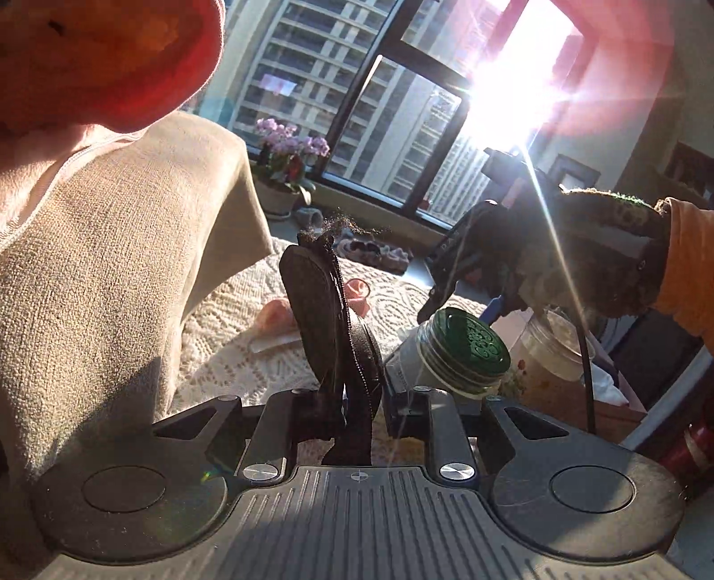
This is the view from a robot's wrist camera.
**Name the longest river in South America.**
The Amazon

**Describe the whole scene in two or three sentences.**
A black and grey gripper holds a dark zippered item above a table covered with a pale patterned cloth, where a clear jar with a green lid stands. To the right, an arm in an orange sleeve reaches in with another dark device, and beige fabric fills the left side. Bright sun shines through a window, with pink flowers in a pot near it and tall apartment buildings outside.

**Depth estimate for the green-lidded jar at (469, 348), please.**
~204 mm

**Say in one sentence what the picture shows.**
A gripper holds a dark zippered item over a table with a jar and other small things, in a sunlit room with a large window.

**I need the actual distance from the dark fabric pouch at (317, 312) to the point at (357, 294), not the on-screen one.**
~195 mm

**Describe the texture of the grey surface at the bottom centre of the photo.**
Ribbed, with parallel ridges

